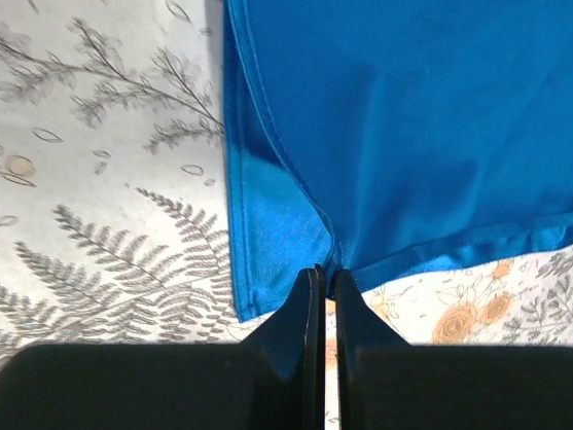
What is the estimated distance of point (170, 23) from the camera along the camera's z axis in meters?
0.160

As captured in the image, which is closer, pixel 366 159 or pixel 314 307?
pixel 314 307

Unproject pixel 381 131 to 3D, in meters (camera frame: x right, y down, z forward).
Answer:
(0.044, -0.039, 0.203)

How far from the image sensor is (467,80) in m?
0.211

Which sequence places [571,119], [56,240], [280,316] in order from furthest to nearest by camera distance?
[571,119] → [56,240] → [280,316]

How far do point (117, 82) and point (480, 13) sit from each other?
162mm

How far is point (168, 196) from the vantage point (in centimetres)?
18.7

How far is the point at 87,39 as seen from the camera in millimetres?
154

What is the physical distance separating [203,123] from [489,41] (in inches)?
5.61

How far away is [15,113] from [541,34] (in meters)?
0.237

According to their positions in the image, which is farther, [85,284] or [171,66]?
[85,284]

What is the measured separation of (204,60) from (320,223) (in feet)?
0.297

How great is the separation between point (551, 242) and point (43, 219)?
12.33 inches

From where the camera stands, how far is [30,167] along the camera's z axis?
0.164 m

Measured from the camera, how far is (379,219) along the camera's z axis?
0.738ft

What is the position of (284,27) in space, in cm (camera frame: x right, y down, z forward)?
(0.0, -7.2, 17.0)

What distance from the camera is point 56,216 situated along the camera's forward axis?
6.87 inches

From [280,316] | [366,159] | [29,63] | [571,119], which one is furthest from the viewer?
[571,119]

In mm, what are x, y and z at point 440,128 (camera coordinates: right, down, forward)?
(79, -44, 217)

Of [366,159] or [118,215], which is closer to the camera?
[118,215]

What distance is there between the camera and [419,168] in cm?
22.3

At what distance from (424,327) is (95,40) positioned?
0.826 ft

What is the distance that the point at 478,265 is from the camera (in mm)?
290
